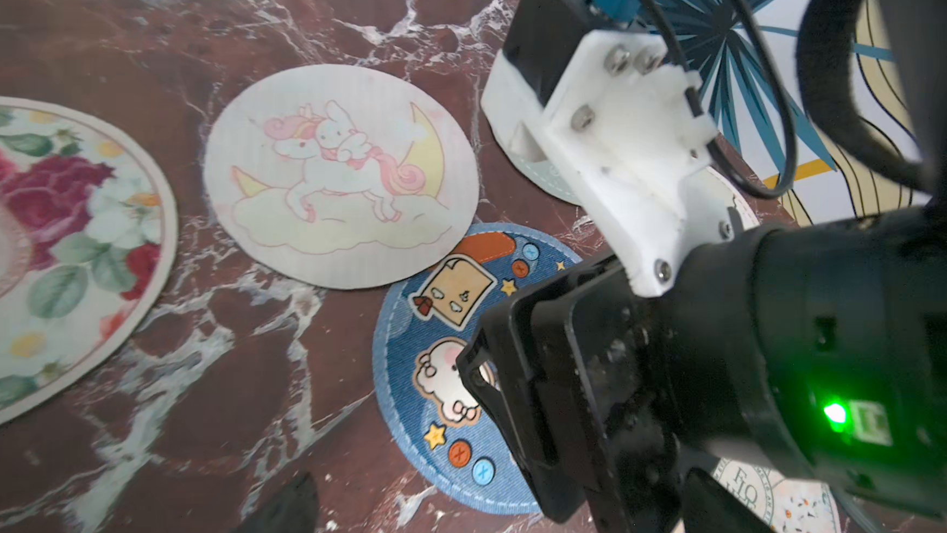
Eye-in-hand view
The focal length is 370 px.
Prompt: Would the horizontal pixel coordinate of the centre be smaller than that of the floral coaster at x=76, y=206?
(A) no
(B) yes
Response: (A)

Prompt: Which vertical edge of the frame is the closest one to the floral coaster at x=76, y=206, right or left?
(A) left
(B) right
Response: (A)

